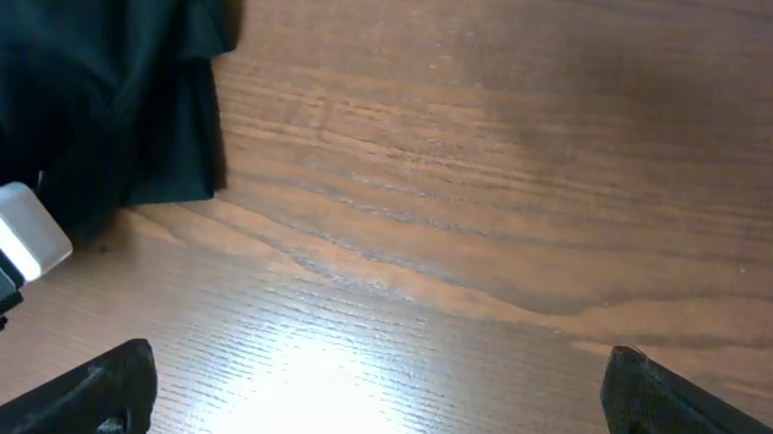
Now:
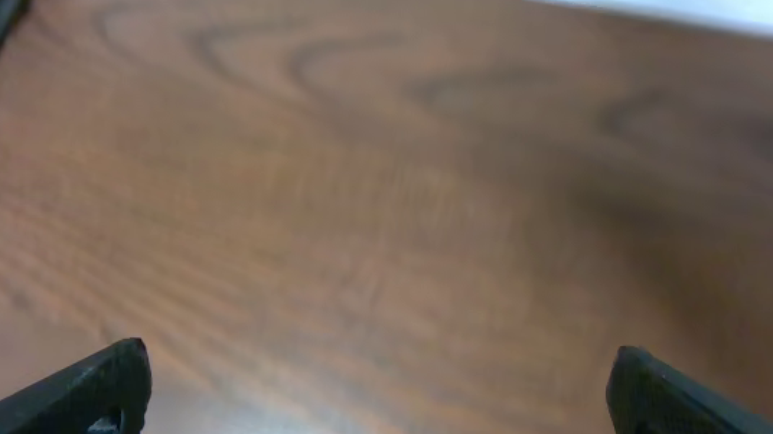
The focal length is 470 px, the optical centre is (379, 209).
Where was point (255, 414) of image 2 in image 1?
[214, 257]
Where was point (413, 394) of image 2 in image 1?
[365, 219]
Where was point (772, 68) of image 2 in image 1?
out of view
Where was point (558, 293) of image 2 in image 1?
[511, 98]
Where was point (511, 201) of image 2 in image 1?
[457, 4]
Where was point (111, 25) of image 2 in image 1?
out of view
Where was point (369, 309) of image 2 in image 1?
[314, 140]
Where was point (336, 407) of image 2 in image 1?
[291, 240]
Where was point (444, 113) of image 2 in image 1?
out of view
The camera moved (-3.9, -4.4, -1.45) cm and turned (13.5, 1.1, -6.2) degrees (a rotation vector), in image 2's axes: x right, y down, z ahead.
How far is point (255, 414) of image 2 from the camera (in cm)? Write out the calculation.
Same point in image 1: (214, 257)
Lens distortion: small
With the camera's turn undone = (214, 257) rotated by (-13.5, -1.1, 6.2) degrees = (185, 354)
Disparity in x = 185 - 255 = -70 px
Pixels from centre = 185 - 379 = -194 px
Depth = (focal length · move right - pixels from centre · move ahead) / disparity = (470 · (-3.9) - (-194) · (-1.45)) / (-70) = (-1833 - 281.3) / (-70) = -2114.3 / (-70) = 30.2 cm
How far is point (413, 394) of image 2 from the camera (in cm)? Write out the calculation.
Same point in image 1: (365, 219)
Lens distortion: small
With the camera's turn undone = (365, 219) rotated by (-13.5, -1.1, 6.2) degrees = (348, 330)
Disparity in x = 348 - 413 = -65 px
Pixels from centre = 348 - 379 = -31 px
Depth = (focal length · move right - pixels from centre · move ahead) / disparity = (470 · (-3.9) - (-31) · (-1.45)) / (-65) = (-1833 - 44.95) / (-65) = -1877.95 / (-65) = 28.9 cm
